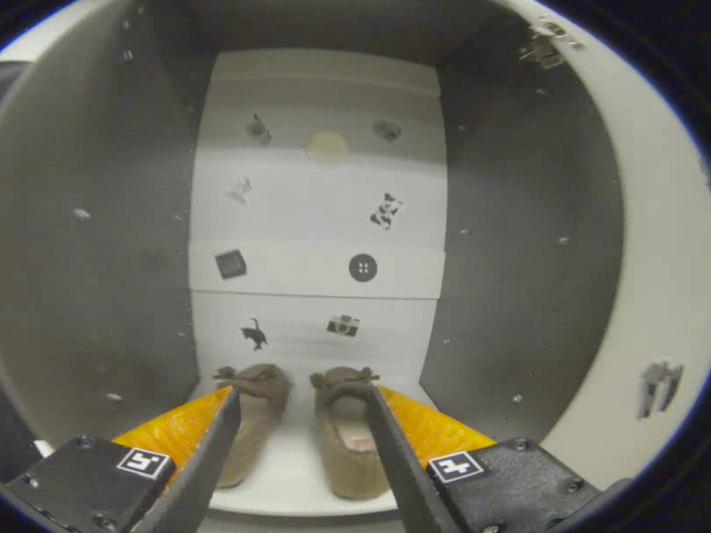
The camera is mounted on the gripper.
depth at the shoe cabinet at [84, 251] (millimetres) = 128
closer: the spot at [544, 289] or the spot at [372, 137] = spot at [544, 289]
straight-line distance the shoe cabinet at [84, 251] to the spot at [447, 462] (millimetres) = 247
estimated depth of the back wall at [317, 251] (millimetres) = 343
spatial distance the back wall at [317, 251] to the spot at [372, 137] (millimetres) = 190
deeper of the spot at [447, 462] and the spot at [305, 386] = spot at [305, 386]
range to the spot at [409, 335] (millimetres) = 379
